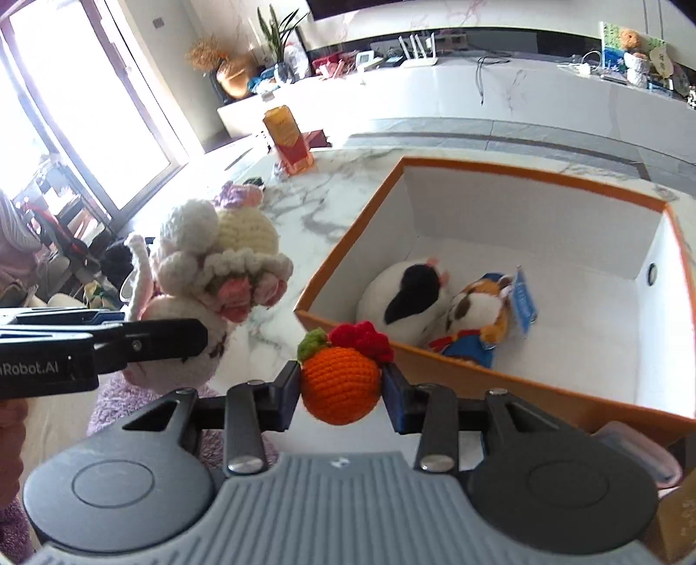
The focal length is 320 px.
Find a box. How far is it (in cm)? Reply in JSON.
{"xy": [607, 350], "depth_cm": 23.5}
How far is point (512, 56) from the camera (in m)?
1.261
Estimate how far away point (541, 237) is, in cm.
32.6
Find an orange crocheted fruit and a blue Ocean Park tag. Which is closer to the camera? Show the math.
Orange crocheted fruit: pixel (342, 383), depth ≈ 11.0 cm
Blue Ocean Park tag: pixel (525, 312), depth ≈ 25.0 cm
Comparison: 11.0 < 25.0
Answer: orange crocheted fruit
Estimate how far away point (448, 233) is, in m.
0.388
